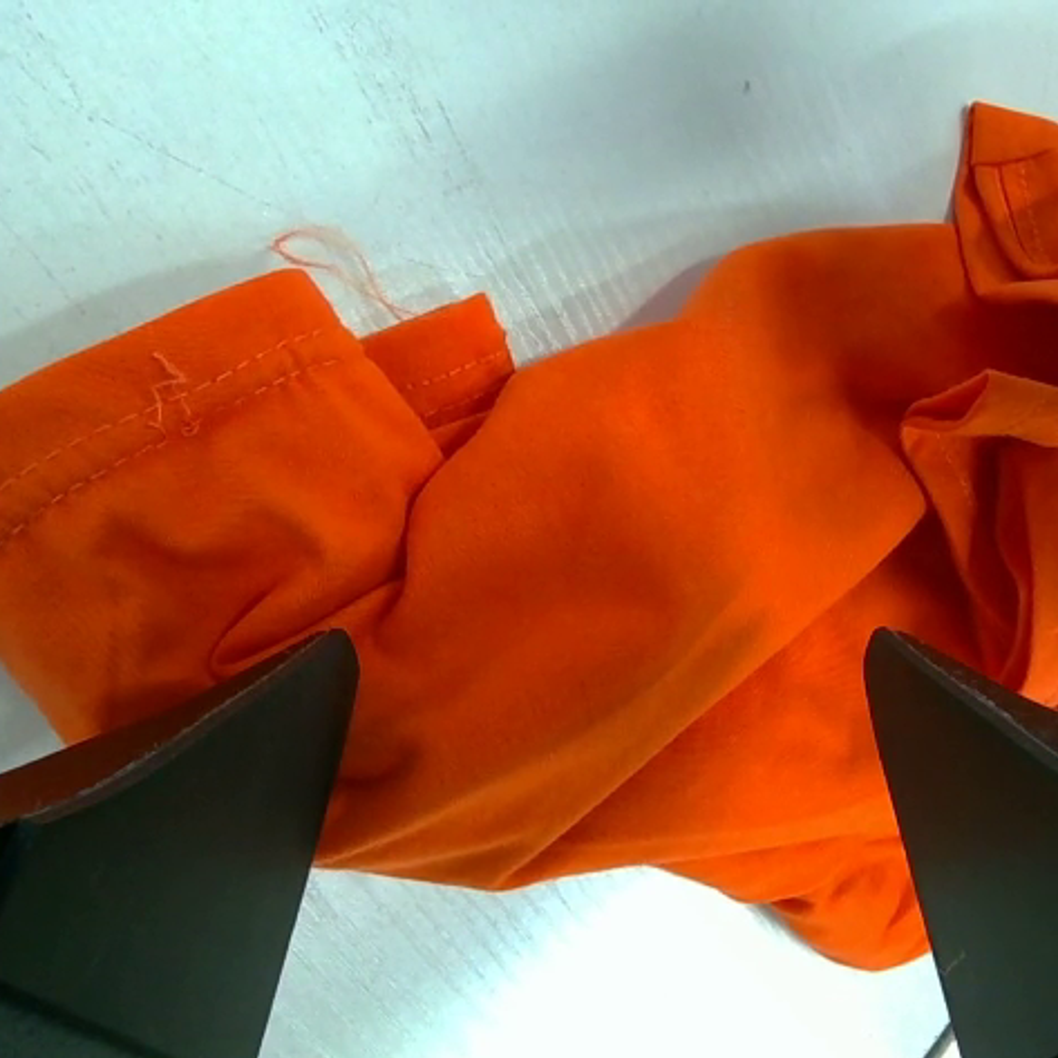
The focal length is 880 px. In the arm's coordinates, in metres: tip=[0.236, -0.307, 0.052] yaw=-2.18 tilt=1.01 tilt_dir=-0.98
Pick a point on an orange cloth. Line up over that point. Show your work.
Orange cloth: pixel (613, 564)
Where the gripper would land: (598, 650)
Error right in the picture ≈ 0.005 m
Error up in the picture ≈ 0.014 m
Picture right, in the arm's axes = (cos(yaw), sin(yaw)) = (cos(-2.18), sin(-2.18)) = (-0.572, -0.820)
Picture up, in the arm's axes = (-sin(yaw), cos(yaw)) = (0.820, -0.572)
Move = error right × picture right + error up × picture up = 0.005 × (-0.572, -0.820) + 0.014 × (0.820, -0.572) = (0.009, -0.012) m
Goal = tip + move = (0.236, -0.307) + (0.009, -0.012) = (0.245, -0.319) m
Length of the move = √(0.009² + (-0.012)²) = 0.015 m
Lined up before moving (within 0.02 m)? 0.015 < 0.02, so yes
